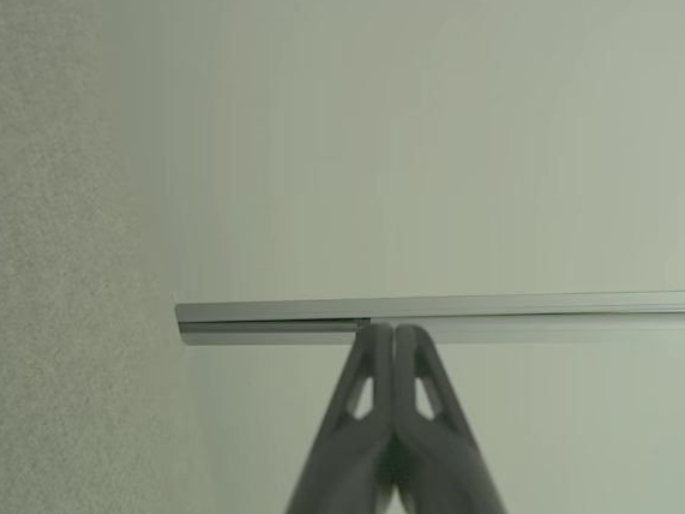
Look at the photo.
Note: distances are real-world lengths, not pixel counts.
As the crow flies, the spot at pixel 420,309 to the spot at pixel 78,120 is 19 in.
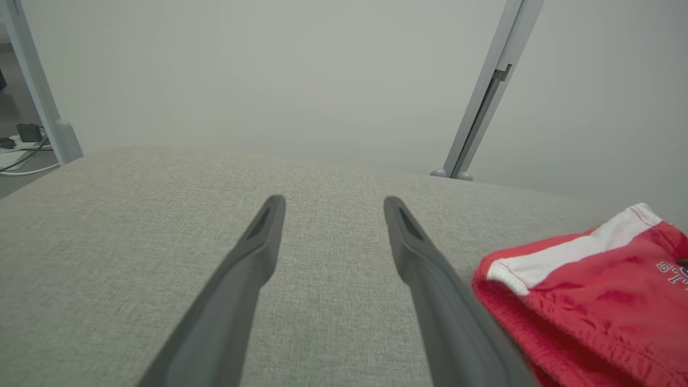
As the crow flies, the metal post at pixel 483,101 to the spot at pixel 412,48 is 8 in.
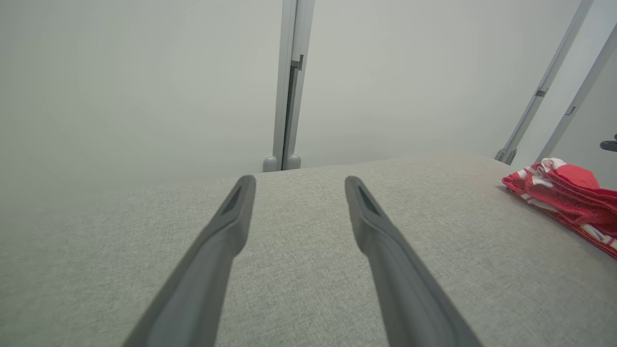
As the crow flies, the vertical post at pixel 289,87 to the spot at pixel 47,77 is 18 in.
